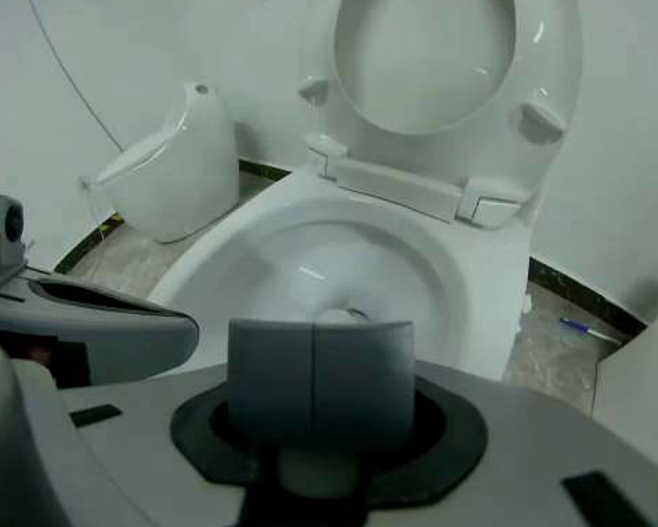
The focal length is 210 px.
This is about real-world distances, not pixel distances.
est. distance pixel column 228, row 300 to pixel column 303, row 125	29.0 centimeters
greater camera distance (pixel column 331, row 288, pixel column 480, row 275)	Pixel column 331, row 288
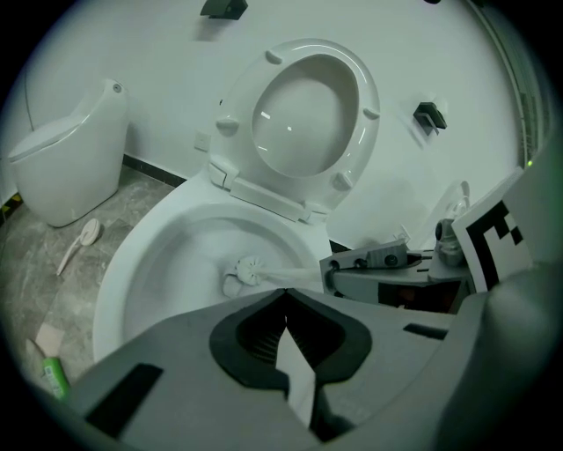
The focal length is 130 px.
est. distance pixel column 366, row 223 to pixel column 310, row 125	78.6 centimeters
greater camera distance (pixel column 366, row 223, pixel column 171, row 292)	Pixel column 366, row 223
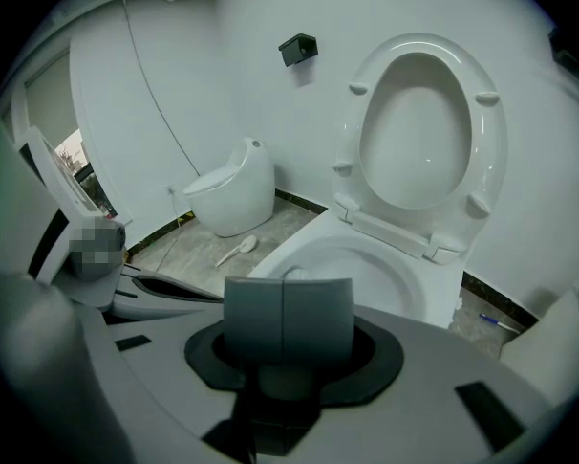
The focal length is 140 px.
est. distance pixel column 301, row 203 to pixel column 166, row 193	138.0 centimeters
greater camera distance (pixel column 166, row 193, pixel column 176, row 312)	Pixel column 166, row 193
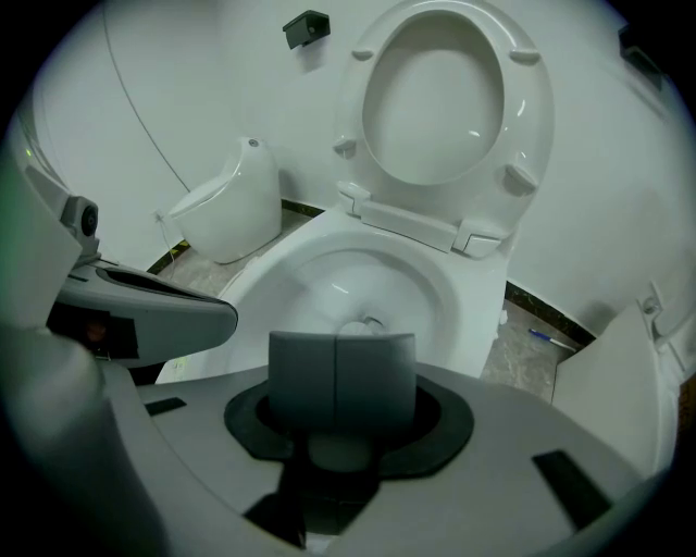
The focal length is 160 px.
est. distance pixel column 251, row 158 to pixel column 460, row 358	101.2 centimeters
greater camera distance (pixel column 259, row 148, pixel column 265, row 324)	Pixel column 259, row 148
